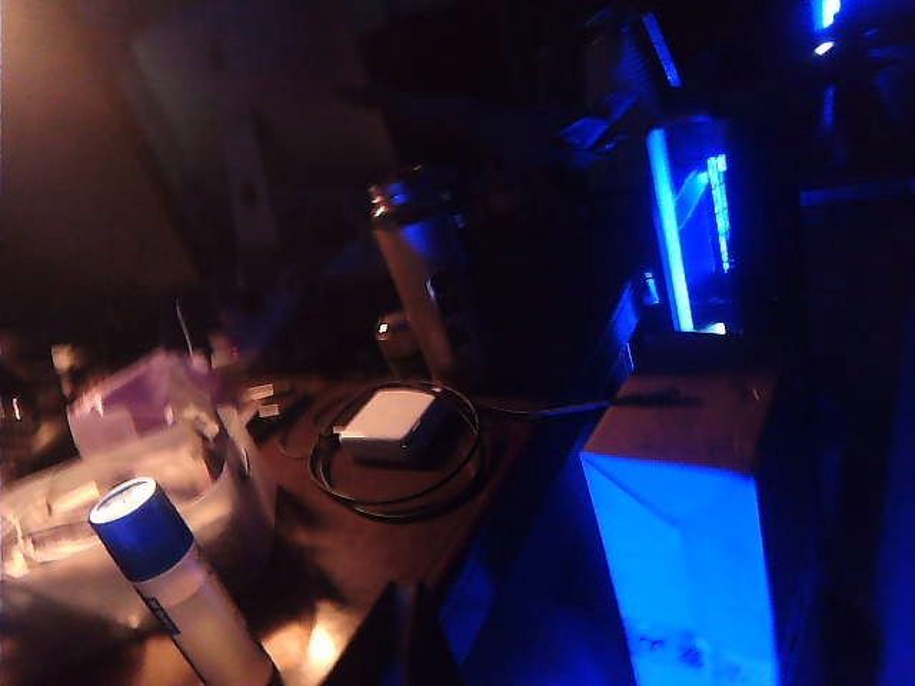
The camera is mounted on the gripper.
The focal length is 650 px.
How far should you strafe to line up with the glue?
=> left by 15.0cm
